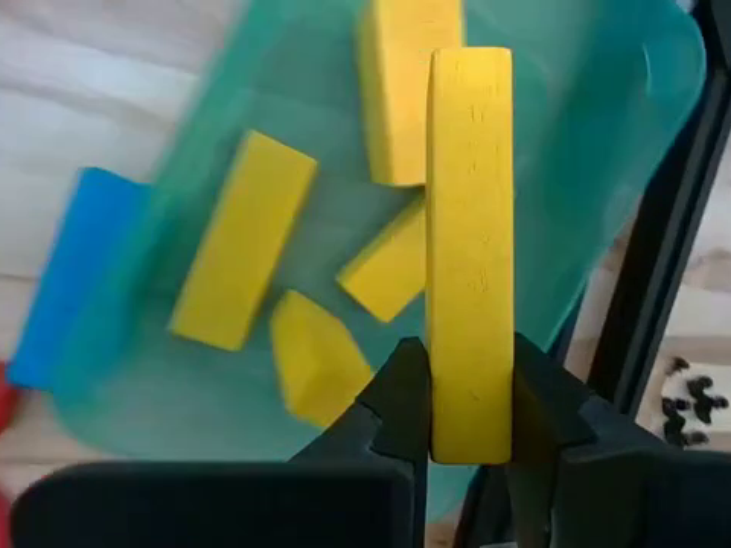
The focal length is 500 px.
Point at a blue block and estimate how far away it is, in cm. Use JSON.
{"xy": [108, 198], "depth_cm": 15.5}
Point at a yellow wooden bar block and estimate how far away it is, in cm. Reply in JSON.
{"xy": [410, 28], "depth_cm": 15.3}
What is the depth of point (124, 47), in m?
0.16
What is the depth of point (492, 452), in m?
0.09
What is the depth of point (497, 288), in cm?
8.9
